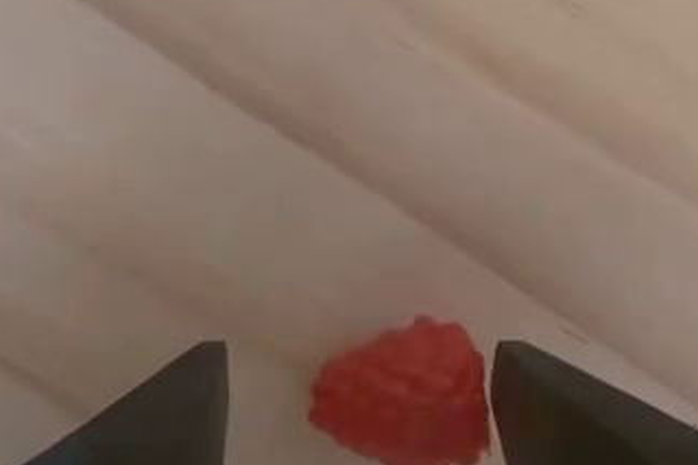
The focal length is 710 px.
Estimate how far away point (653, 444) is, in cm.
7.1
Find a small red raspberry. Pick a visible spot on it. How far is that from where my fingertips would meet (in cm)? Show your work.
Where the fingertips would meet: pixel (371, 363), depth ≈ 10.9 cm
Small red raspberry: pixel (406, 398), depth ≈ 10.6 cm
Forward = object depth - fingertip depth = 10.6 - 10.9 = -0.3 cm
Right of the fingertips ≈ 0.5 cm
Down from the fingertips ≈ 0.5 cm
Straight-line distance = √(forward² + right² + down²) = √((-0.3)² + 0.5² + 0.5²) = 0.8 cm
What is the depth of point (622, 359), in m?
0.12
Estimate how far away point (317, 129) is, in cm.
11.7
